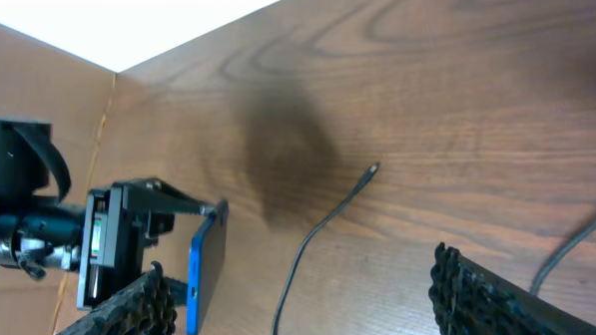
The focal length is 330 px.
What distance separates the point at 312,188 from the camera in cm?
39.7

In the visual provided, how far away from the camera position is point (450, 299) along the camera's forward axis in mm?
76

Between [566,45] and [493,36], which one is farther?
[493,36]

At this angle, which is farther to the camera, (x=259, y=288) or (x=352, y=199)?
(x=259, y=288)

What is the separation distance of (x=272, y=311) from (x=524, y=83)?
0.357 m

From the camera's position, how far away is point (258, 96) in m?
0.501

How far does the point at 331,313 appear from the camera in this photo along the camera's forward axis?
0.346 m

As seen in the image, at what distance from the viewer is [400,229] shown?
1.049 feet

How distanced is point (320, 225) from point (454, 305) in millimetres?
305

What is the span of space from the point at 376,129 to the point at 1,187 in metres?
0.343

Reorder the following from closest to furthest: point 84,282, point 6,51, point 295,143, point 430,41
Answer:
point 84,282 < point 430,41 < point 295,143 < point 6,51

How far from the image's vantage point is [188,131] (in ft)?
1.995

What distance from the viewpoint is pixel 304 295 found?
1.218 ft

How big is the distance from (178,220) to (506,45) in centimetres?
52.5

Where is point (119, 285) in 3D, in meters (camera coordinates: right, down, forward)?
(-0.157, 0.104, 0.278)

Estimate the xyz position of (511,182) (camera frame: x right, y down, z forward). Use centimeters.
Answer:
(17.7, 1.3, 27.1)

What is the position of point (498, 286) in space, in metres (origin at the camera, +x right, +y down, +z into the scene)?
(0.046, 0.028, 0.075)

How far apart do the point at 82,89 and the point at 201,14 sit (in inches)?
19.31

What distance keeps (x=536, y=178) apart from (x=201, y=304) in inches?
10.88

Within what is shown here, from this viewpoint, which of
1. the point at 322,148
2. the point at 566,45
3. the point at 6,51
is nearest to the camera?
the point at 566,45

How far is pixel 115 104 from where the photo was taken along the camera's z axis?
2.894 ft

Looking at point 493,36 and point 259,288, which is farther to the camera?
point 259,288

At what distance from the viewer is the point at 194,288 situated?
21.9cm
